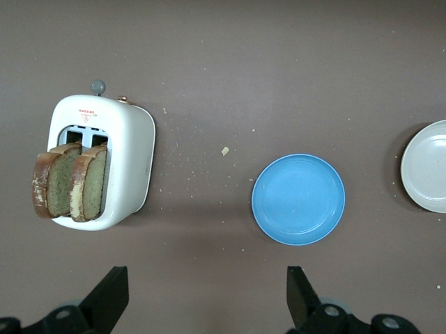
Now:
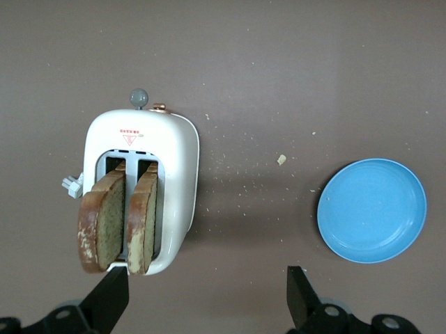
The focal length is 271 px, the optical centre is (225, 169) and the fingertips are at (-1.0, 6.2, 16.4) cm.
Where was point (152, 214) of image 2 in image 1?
[100, 178]
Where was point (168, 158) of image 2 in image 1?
[116, 134]
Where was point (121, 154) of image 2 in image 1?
[79, 129]
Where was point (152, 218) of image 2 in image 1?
[99, 182]
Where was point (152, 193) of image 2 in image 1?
[97, 159]
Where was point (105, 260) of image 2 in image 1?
[55, 209]
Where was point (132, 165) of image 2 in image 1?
[87, 139]
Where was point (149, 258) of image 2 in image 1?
[92, 212]
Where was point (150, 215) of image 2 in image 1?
[96, 177]
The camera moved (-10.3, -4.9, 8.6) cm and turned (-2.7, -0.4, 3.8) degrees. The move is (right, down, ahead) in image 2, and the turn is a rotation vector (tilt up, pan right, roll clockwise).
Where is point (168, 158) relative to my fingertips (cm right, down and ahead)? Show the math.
Match in image 1: (116, 134)
Lens distortion: small
With the camera's turn undone = (116, 134) rotated by (2.7, 0.4, -3.8) degrees = (115, 128)
Disparity in x = 115 - 168 = -53 px
Pixels from centre = 115 - 225 = -110 px
Depth = (focal length · move right - pixels from centre · move ahead) / disparity = (271 · (-10.3) - (-110) · 8.6) / (-53) = (-2791.3 - (-946)) / (-53) = -1845.3 / (-53) = 34.8 cm
Right of the camera = (x - centre x) · depth / focal length = (168 - 225) · 34.8 / 271 = -7.3 cm
Down from the camera = (y - centre y) · depth / focal length = (158 - 169) · 34.8 / 271 = -1.4 cm
Offset = (right, down, depth) - fingertips = (-7.3, -1.4, 34.8) - (-1.0, 6.2, 16.4) = (-6.3, -7.6, 18.4) cm
Between the fingers? no
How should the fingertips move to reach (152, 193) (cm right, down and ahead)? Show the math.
Match in image 1: (97, 159)
Lens distortion: small
With the camera's turn undone = (97, 159) rotated by (2.7, 0.4, -3.8) degrees = (98, 155)
Disparity in x = 98 - 152 = -54 px
Pixels from centre = 98 - 225 = -127 px
Depth = (focal length · move right - pixels from centre · move ahead) / disparity = (271 · (-10.3) - (-127) · 8.6) / (-54) = (-2791.3 - (-1092.2)) / (-54) = -1699.1 / (-54) = 31.5 cm
Right of the camera = (x - centre x) · depth / focal length = (152 - 225) · 31.5 / 271 = -8.5 cm
Down from the camera = (y - centre y) · depth / focal length = (193 - 169) · 31.5 / 271 = 2.8 cm
Offset = (right, down, depth) - fingertips = (-8.5, 2.8, 31.5) - (-1.0, 6.2, 16.4) = (-7.5, -3.4, 15.1) cm
Between the fingers? no
